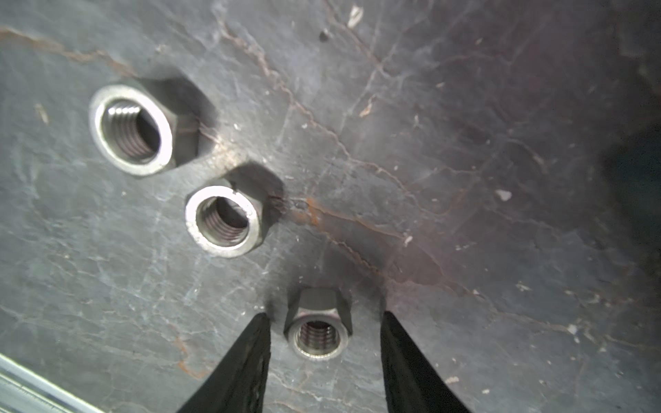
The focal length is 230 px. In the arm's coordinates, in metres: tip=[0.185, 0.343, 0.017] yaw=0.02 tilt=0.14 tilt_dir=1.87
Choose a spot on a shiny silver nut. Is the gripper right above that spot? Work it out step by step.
Shiny silver nut: pixel (143, 126)
Where the gripper would land: (322, 330)
Offset right in the image ≈ -0.058 m
Offset up in the image ≈ 0.074 m
Image right, in the arm's axes = (cos(yaw), sin(yaw)) = (cos(0.02), sin(0.02)) = (1.000, 0.020)
Image up, in the arm's axes = (-sin(yaw), cos(yaw)) = (-0.020, 1.000)
Move = offset right · image right + offset up · image up = -0.058 · (1.000, 0.020) + 0.074 · (-0.020, 1.000) = (-0.059, 0.073) m
New position = tip + move = (0.185, 0.343) + (-0.059, 0.073) = (0.126, 0.416) m
Distance to move = √((-0.059)² + 0.073²) = 0.094 m
Lined up (within 0.02 m)? 0.094 ≥ 0.02, so no
